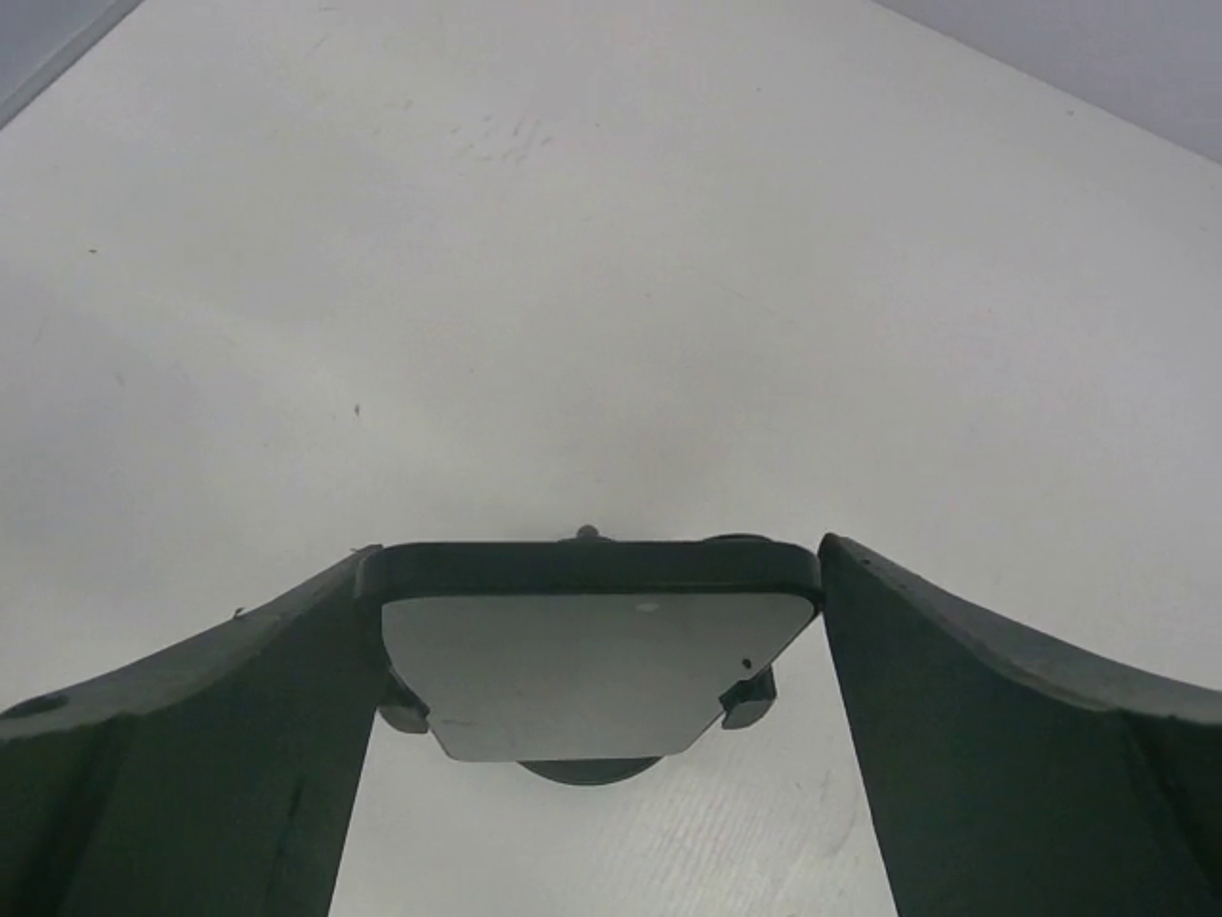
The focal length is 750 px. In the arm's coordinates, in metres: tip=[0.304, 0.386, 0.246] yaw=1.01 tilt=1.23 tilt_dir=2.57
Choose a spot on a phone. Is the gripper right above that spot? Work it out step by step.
Phone: at (592, 661)
Going straight down, the gripper lands at: (591, 662)
Error right in the picture ≈ -0.002 m
Error up in the picture ≈ -0.021 m
Picture right, in the arm's axes = (cos(yaw), sin(yaw)) = (cos(1.01), sin(1.01)) = (0.532, 0.847)
Picture up, in the arm's axes = (-sin(yaw), cos(yaw)) = (-0.847, 0.532)
Move = error right * picture right + error up * picture up = -0.002 * (0.532, 0.847) + (-0.021) * (-0.847, 0.532) = (0.017, -0.013) m
Target = tip + move = (0.304, 0.386) + (0.017, -0.013) = (0.321, 0.373) m
Distance to move = sqrt(0.017^2 + (-0.013)^2) = 0.021 m
Lined up (within 0.02 m)? 0.021 >= 0.02, so no
